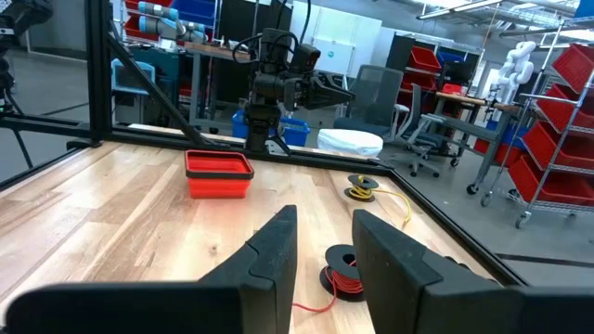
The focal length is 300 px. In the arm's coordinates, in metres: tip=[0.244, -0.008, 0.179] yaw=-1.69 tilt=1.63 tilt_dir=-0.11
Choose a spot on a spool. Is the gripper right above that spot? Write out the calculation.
Spool: pixel (341, 251)
Spot straight below the gripper: below the picture
Gap right in the picture ≈ 0.068 m
Gap up in the picture ≈ 0.232 m
Picture right, in the arm's axes = (cos(yaw), sin(yaw)) = (cos(-1.69), sin(-1.69)) = (-0.119, -0.993)
Picture up, in the arm's axes = (-sin(yaw), cos(yaw)) = (0.993, -0.119)
Move = gap right × picture right + gap up × picture up = 0.068 × (-0.119, -0.993) + 0.232 × (0.993, -0.119) = (0.222, -0.095) m
Goal = tip + move = (0.244, -0.008) + (0.222, -0.095) = (0.466, -0.103) m
Length of the move = √(0.222² + (-0.095)²) = 0.241 m
Lined up (within 0.02 m)? 0.241 ≥ 0.02, so no
